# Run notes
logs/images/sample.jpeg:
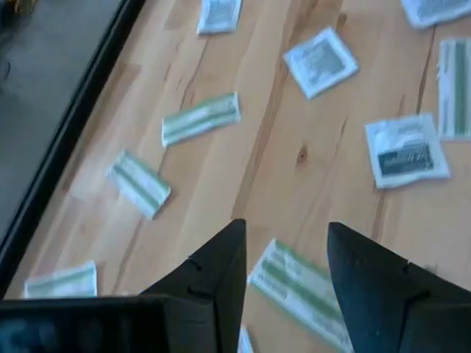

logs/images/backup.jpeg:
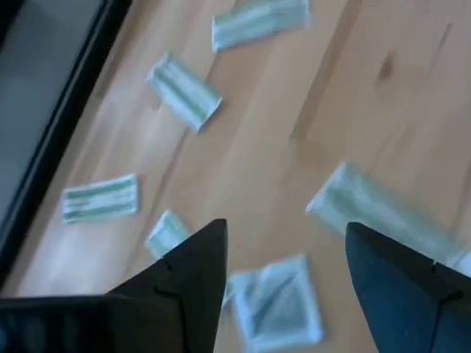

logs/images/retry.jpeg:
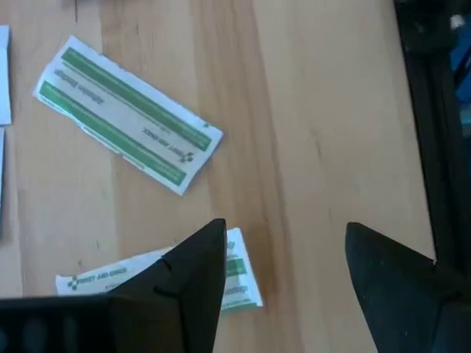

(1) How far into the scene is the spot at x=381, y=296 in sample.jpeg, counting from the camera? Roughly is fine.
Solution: 0.07 metres
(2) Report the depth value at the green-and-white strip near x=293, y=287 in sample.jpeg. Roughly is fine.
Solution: 0.23 metres
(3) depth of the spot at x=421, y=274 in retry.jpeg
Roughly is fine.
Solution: 0.07 metres
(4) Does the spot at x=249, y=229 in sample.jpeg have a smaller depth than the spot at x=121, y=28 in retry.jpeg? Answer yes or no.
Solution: no
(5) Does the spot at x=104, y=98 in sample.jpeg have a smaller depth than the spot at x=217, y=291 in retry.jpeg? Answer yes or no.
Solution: no
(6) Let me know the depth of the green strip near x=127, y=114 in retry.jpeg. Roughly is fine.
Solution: 0.15 metres
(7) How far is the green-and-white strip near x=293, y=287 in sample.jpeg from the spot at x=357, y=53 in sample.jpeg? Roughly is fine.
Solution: 0.21 metres
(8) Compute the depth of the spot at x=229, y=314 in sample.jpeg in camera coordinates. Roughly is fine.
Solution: 0.08 metres
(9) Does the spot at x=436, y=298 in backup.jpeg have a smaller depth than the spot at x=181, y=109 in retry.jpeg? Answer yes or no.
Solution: yes
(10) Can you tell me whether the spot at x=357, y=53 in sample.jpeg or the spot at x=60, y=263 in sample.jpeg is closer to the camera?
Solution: the spot at x=357, y=53 in sample.jpeg
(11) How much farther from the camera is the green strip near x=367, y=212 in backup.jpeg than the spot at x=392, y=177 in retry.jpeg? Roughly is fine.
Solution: 0.06 metres
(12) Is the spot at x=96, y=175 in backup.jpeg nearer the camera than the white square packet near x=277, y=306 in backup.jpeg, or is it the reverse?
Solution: the white square packet near x=277, y=306 in backup.jpeg
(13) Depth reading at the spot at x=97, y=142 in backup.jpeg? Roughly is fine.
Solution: 0.32 metres
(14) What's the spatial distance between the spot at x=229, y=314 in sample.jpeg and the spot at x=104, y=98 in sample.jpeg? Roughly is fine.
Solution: 0.38 metres
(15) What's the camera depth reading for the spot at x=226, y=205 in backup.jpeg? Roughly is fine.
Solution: 0.25 metres
